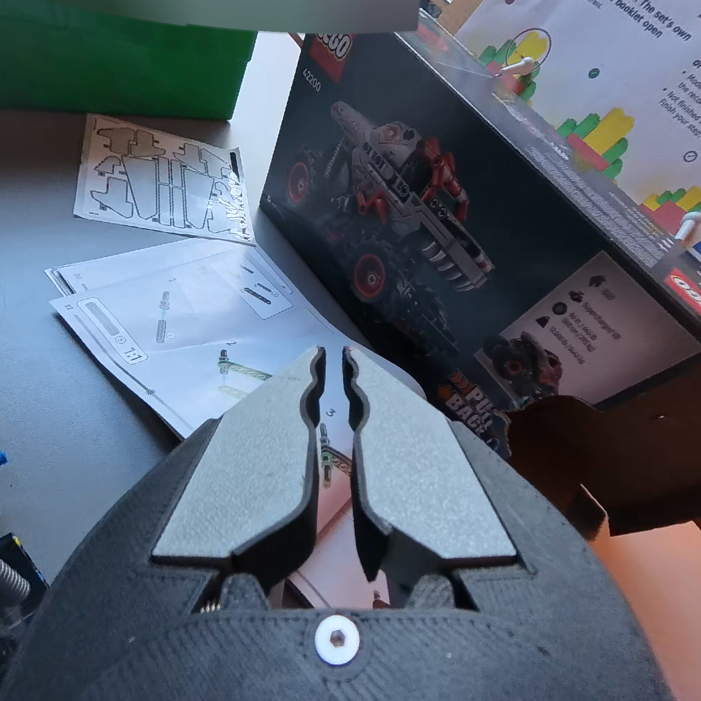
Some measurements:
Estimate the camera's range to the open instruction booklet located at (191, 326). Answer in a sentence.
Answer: The photo places the open instruction booklet located at (191, 326) at a depth of 0.210m.
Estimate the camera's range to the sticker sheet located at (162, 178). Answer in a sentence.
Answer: The photo places the sticker sheet located at (162, 178) at a depth of 0.276m.
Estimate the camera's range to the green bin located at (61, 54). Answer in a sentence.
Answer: The photo places the green bin located at (61, 54) at a depth of 0.243m.
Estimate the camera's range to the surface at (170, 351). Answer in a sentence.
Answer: The photo places the surface at (170, 351) at a depth of 0.194m.
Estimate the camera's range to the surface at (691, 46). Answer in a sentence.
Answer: The photo places the surface at (691, 46) at a depth of 0.263m.
